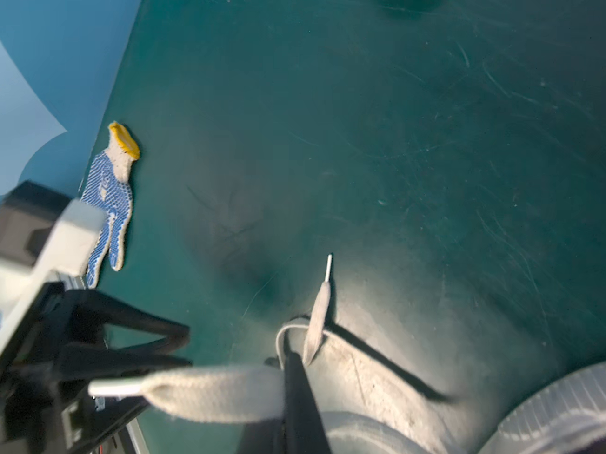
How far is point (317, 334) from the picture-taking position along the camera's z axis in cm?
23.6

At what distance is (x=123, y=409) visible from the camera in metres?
0.196

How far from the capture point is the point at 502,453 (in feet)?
0.541

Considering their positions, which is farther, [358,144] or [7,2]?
[7,2]

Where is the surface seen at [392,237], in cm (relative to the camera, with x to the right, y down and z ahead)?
(5.6, 0.5, 20.8)

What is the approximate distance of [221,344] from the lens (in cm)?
29.7

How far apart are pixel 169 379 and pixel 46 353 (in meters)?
0.136

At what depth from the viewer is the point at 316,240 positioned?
0.238m

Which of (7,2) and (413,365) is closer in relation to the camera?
(413,365)

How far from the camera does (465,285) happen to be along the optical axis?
188mm

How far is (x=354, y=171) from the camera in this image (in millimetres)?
219

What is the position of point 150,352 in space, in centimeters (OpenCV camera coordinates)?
(-10.4, 7.8, 21.4)

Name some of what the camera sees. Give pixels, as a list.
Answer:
- lace (213, 396)

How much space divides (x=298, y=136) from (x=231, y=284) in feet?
0.454

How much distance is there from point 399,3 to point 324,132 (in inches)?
3.57

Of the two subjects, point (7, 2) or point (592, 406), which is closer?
point (592, 406)

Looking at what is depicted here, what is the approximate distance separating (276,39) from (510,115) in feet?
0.587

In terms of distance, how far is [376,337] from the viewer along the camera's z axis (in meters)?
0.217
